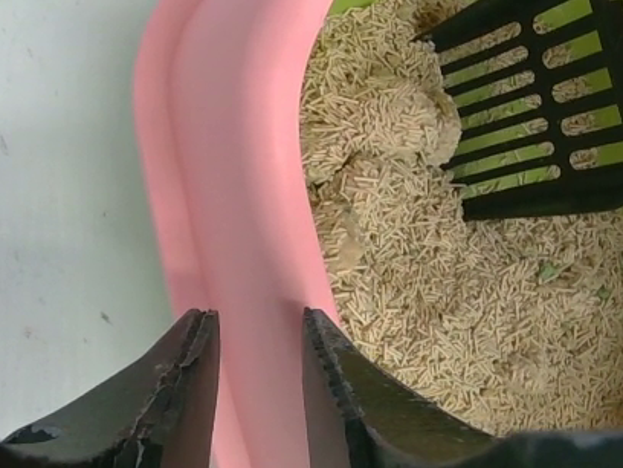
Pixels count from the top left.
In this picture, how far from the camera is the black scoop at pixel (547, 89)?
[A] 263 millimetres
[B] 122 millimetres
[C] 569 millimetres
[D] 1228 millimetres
A
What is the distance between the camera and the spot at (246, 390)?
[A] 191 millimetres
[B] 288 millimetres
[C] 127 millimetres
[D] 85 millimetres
A
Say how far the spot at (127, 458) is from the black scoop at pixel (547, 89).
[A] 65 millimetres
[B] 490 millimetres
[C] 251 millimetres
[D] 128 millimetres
C
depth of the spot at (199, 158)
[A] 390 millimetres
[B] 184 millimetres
B
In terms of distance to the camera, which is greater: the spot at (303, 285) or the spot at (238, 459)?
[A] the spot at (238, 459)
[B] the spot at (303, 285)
A
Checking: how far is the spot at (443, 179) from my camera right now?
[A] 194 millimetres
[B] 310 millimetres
B
